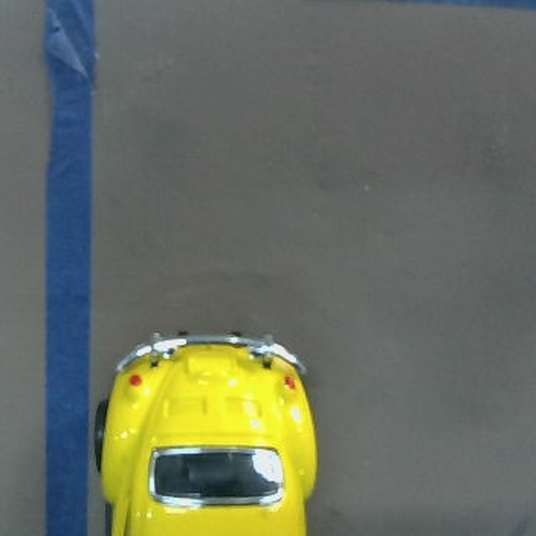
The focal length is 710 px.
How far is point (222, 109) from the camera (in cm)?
15.6
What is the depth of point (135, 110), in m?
0.15
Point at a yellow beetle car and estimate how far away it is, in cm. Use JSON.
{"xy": [203, 431], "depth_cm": 14.3}
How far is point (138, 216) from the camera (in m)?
0.16
